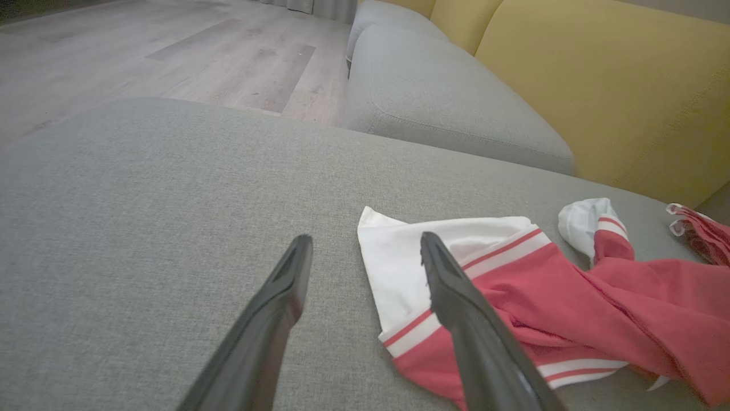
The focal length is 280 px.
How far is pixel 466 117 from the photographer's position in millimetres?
629

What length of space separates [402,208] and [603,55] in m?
0.84

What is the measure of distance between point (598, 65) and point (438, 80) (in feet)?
1.40

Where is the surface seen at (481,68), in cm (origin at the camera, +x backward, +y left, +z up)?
(-106.0, -44.9, 57.6)

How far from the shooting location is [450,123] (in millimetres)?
611

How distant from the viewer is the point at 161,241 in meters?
0.20

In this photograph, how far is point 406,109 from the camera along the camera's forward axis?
60.4 cm

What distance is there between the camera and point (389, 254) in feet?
0.71

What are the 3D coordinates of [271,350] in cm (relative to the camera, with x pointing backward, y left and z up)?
(-6.8, 2.3, -3.2)

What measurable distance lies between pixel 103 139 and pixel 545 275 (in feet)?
1.39

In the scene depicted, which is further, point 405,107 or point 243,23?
point 243,23

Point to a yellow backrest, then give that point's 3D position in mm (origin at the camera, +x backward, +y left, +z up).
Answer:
(598, 85), at (-698, -609, 344)

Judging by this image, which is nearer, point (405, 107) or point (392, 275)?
point (392, 275)

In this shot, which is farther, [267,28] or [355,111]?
[267,28]

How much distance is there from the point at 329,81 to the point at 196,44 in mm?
802

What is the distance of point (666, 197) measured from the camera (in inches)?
24.94

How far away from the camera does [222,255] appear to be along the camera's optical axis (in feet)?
0.66

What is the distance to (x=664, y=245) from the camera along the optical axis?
358 millimetres
